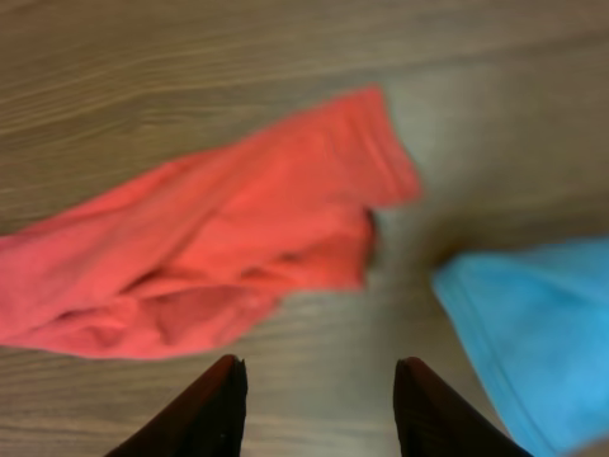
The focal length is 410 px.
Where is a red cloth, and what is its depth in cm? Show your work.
Position in the image: (140, 278)
Opposite edges: (136, 179), (195, 350)
Span in pixels = √((195 − 136)² + (350 − 179)²) = 181 px
Real span ≈ 11.8 cm
Depth = focal length × real span ÷ span in pixels = 410 × 11.8 ÷ 181 = 26.7 cm
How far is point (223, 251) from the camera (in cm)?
24.1
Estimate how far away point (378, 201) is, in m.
0.24
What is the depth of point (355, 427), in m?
0.26
